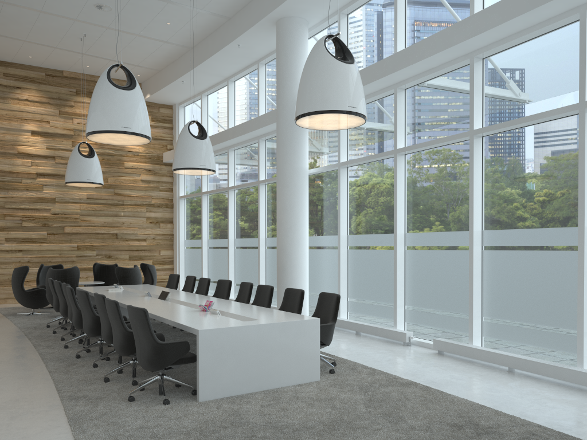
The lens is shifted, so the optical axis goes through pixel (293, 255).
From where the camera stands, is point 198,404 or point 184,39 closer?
point 198,404

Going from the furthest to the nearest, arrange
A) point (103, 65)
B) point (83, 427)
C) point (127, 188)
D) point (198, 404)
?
point (127, 188), point (103, 65), point (198, 404), point (83, 427)

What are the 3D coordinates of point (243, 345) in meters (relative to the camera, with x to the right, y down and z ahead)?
(-0.52, 0.95, 5.37)

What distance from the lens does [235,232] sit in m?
13.8

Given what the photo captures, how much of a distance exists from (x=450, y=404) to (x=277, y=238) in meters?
5.94

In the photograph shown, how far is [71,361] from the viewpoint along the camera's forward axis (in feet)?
22.7

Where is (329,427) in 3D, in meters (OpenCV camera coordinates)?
(0.31, 1.48, 4.37)

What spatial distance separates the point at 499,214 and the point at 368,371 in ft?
9.19

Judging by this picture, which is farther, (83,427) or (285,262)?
(285,262)

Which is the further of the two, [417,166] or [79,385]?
[417,166]

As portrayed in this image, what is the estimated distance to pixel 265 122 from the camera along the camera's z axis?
37.6 ft

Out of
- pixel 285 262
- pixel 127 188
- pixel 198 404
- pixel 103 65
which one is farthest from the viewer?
pixel 127 188

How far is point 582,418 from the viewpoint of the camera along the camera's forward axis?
4.64m

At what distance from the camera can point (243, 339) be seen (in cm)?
537

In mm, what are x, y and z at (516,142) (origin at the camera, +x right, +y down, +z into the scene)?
(2930, -1481, 6670)

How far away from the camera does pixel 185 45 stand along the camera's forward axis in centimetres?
1293

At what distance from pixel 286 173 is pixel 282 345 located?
5.25 metres

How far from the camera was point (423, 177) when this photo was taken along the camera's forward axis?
26.8ft

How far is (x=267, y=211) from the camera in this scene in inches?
492

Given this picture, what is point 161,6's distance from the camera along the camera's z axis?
10806 millimetres

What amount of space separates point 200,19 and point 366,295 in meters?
7.27

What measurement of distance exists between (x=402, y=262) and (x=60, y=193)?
1076cm

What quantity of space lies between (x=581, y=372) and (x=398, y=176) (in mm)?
4158
